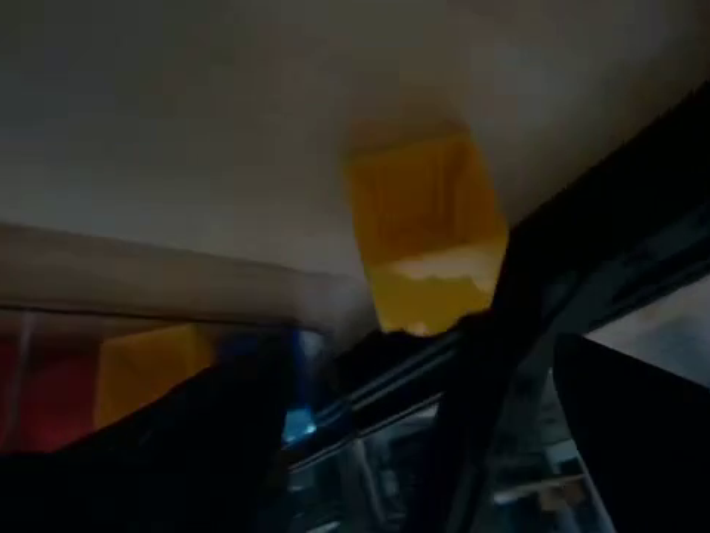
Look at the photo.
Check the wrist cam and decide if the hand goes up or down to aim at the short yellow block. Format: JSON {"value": "up"}
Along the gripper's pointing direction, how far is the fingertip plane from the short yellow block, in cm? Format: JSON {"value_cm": 0.7}
